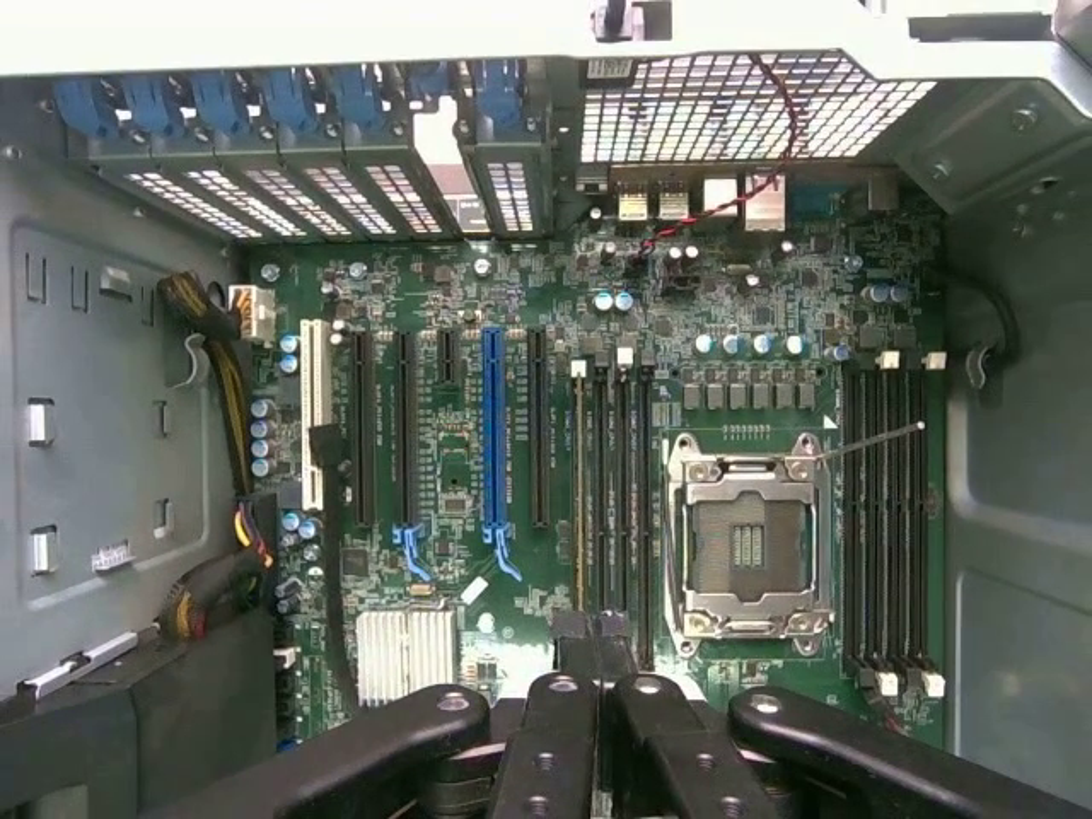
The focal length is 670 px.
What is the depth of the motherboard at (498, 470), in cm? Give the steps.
Physical size ≈ 31.6 cm
Edge pixels: (253, 470), (942, 470)
Apparent size = 942 - 253 = 689 px
Distance from the camera = focal length · physical size / apparent size = 670 · 31.6 / 689 = 30.7 cm
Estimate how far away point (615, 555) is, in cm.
30.9
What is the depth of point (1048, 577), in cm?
24.5
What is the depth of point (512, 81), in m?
0.19
